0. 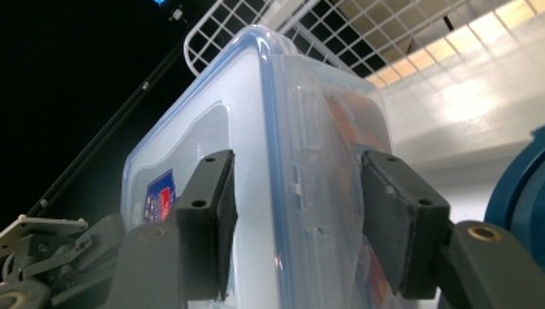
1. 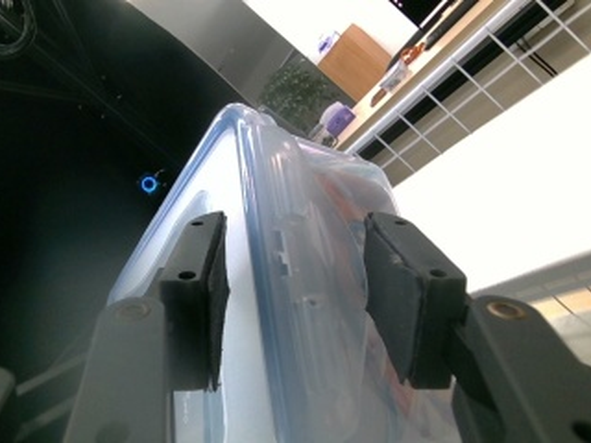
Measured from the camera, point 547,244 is 15.9 centimeters away.
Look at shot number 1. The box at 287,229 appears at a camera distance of 10.4 centimeters.
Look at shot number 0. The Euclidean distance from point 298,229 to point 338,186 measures 2.6 centimeters.
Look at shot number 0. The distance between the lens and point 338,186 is 11.1 centimeters.
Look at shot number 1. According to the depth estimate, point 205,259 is 8.5 centimeters from the camera.
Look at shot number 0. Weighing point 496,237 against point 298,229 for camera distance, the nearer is point 496,237.
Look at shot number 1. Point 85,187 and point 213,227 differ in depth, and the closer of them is point 213,227.
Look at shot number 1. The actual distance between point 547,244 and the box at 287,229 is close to 11.1 centimeters.
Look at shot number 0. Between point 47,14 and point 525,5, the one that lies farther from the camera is point 47,14.
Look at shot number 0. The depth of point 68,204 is 102.6 centimeters.
